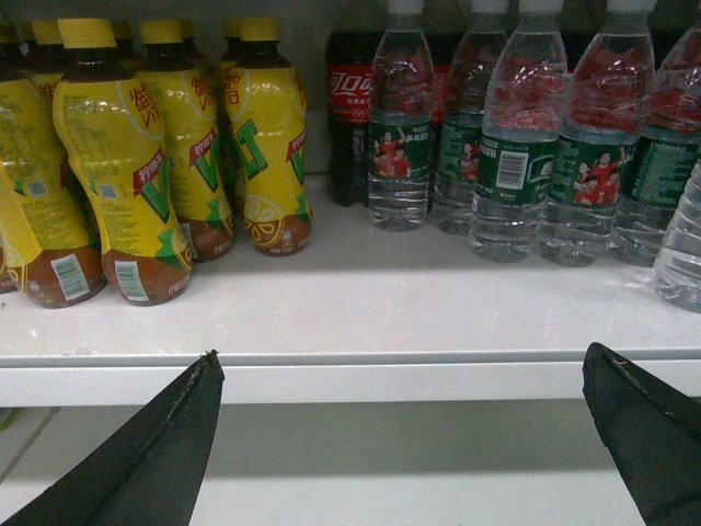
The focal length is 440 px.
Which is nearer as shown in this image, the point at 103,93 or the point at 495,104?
the point at 103,93

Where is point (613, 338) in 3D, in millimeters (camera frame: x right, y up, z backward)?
(187, -47, -321)

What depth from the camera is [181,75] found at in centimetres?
33.8

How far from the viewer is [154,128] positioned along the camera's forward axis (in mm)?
303

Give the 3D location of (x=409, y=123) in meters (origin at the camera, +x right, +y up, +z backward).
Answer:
(0.047, 0.143, -0.413)

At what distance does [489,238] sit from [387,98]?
161 mm

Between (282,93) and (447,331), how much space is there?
0.227 meters

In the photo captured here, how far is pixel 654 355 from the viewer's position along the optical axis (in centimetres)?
31.3

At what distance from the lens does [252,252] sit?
43.3cm

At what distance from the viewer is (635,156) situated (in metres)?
0.373

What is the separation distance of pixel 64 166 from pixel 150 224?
3.00 inches

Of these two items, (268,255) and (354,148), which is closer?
(268,255)

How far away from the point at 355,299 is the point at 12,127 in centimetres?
26.3

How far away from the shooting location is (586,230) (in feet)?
1.269

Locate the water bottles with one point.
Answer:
(515,153)

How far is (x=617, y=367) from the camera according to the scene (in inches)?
3.50

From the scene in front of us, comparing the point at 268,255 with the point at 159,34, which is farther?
the point at 268,255

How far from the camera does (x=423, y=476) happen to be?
49.9 cm
